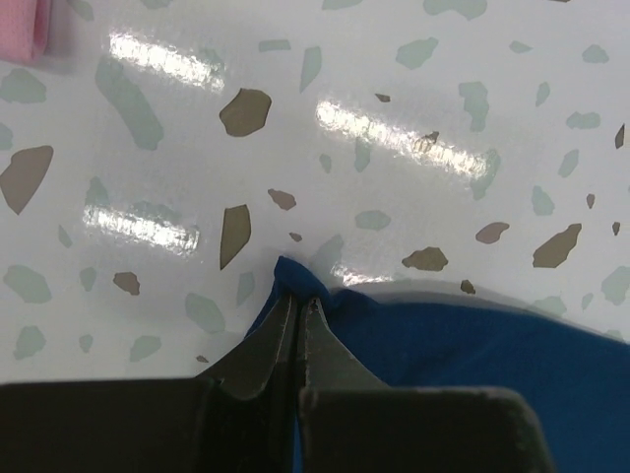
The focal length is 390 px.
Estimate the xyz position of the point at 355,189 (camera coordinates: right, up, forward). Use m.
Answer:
(0.013, 0.019, 0.146)

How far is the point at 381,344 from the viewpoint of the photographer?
0.543 ft

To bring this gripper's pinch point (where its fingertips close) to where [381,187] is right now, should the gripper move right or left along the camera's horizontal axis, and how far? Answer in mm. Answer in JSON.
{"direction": "right", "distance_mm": 31}

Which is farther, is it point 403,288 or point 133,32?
point 403,288

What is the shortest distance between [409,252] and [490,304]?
0.047 metres

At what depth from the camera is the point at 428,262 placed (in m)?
0.159

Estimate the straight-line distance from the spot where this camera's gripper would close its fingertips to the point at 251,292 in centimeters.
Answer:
2.1

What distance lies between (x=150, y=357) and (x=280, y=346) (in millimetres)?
93

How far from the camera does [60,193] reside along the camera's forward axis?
13.5 cm

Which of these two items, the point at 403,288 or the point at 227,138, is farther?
the point at 403,288

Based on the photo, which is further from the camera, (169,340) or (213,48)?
(169,340)

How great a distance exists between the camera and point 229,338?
0.160 metres

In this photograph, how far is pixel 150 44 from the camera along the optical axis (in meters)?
0.124

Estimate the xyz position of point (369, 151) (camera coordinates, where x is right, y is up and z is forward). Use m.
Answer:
(0.018, 0.033, 0.142)

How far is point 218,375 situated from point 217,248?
0.080 m

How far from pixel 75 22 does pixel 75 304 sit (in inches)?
3.92

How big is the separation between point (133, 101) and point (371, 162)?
0.086 metres

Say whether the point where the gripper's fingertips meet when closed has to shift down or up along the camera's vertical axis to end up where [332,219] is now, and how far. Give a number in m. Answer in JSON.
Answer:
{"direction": "up", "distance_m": 0.032}

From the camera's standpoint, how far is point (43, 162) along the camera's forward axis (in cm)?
13.1

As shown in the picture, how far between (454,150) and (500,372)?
10.6 cm

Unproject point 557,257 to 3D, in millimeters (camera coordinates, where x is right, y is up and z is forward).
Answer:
(102, -8, 165)

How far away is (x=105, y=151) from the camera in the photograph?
13.3 centimetres

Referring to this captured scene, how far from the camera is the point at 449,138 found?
0.472 ft

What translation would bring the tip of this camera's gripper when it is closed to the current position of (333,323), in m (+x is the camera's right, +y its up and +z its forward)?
(0.013, -0.010, 0.011)

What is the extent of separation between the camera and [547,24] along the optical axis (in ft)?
0.444
